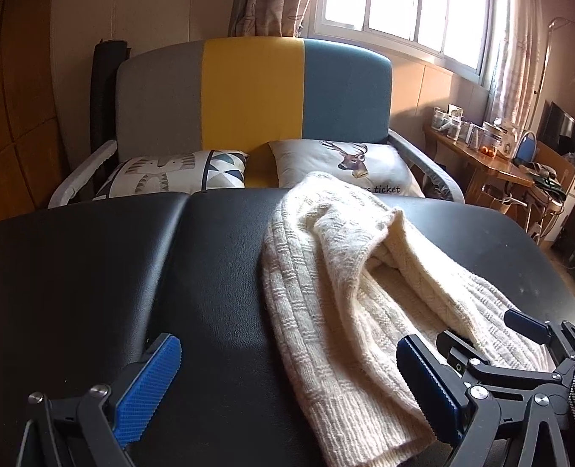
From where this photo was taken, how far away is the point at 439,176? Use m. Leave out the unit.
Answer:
0.714
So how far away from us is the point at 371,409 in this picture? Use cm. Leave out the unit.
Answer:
17.0
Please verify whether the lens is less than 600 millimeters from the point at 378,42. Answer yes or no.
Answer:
No
